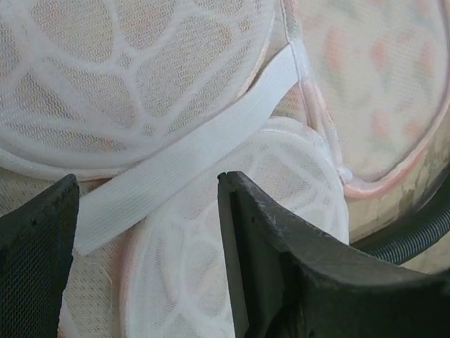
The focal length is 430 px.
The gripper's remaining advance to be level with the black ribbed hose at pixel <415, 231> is 7 cm.
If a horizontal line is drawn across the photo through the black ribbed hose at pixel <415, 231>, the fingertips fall above it.
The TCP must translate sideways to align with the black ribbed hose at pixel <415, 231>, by 19 cm right.
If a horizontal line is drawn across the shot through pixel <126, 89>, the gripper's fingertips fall below it.
